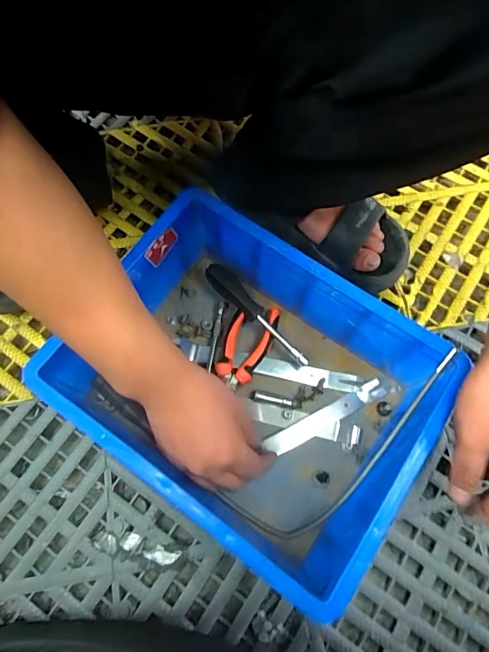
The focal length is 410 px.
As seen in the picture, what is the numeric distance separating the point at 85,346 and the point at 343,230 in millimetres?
334

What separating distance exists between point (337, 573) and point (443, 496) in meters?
0.20

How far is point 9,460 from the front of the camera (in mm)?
482

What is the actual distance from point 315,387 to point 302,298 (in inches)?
4.31

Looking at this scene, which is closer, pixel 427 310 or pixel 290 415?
pixel 290 415

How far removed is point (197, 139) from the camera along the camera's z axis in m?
0.63

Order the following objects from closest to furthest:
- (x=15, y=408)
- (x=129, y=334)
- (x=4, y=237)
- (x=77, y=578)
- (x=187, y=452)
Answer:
1. (x=4, y=237)
2. (x=129, y=334)
3. (x=187, y=452)
4. (x=77, y=578)
5. (x=15, y=408)

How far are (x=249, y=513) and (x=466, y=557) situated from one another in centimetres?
24.4

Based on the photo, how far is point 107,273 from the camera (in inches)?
12.63

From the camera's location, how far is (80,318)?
11.98 inches

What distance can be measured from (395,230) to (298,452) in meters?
0.31

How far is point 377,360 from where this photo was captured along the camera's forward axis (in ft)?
1.60

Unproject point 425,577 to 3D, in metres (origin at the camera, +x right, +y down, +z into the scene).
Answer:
(0.195, 0.272, 0.446)

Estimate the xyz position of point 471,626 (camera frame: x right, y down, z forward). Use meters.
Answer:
(0.239, 0.316, 0.434)

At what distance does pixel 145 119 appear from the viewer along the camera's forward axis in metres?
0.65

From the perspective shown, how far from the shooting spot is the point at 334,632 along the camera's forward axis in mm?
431

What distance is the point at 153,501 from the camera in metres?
0.47

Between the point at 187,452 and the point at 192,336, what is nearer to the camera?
the point at 187,452

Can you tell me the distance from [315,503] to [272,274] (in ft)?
0.85

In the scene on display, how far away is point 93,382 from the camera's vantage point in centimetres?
47.8

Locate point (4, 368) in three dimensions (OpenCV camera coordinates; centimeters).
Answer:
(-29.9, 5.3, 51.5)

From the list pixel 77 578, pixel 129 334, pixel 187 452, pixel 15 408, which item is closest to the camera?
pixel 129 334

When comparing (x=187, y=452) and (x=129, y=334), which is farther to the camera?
(x=187, y=452)
